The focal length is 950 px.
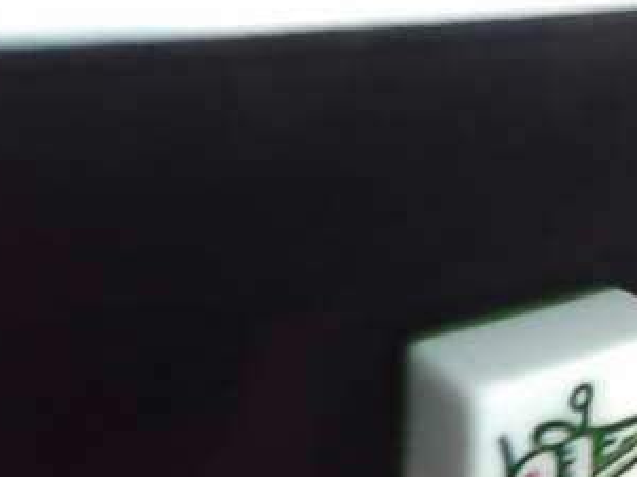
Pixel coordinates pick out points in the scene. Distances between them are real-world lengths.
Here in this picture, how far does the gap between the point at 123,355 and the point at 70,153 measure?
0.028 meters

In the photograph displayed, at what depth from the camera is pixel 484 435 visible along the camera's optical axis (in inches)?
5.19

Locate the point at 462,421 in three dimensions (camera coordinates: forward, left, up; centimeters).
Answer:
(13.3, -2.0, -2.5)

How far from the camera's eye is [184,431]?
0.446ft

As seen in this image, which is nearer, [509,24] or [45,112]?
[45,112]

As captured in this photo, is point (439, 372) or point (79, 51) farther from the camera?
point (439, 372)

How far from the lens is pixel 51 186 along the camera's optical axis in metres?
0.116

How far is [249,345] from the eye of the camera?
0.136 meters

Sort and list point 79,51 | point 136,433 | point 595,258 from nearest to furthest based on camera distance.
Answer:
point 79,51 < point 136,433 < point 595,258

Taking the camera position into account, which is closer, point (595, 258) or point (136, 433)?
point (136, 433)

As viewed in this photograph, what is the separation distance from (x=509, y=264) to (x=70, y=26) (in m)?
0.077

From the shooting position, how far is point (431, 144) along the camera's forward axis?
0.139 meters

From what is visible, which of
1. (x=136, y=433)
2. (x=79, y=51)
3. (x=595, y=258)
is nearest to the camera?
(x=79, y=51)

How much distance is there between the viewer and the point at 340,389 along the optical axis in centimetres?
14.6

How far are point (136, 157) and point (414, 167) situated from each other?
0.041 meters

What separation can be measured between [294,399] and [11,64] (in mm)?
62

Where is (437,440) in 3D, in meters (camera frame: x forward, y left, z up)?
(0.140, -0.017, -0.029)

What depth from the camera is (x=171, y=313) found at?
0.424 ft

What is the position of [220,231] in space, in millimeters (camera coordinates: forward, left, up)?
(128, 13, 1)

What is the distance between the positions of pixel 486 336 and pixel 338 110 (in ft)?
0.141

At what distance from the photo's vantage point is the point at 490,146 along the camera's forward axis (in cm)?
14.4

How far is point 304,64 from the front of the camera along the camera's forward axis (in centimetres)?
12.5

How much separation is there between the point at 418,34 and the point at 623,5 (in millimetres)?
42
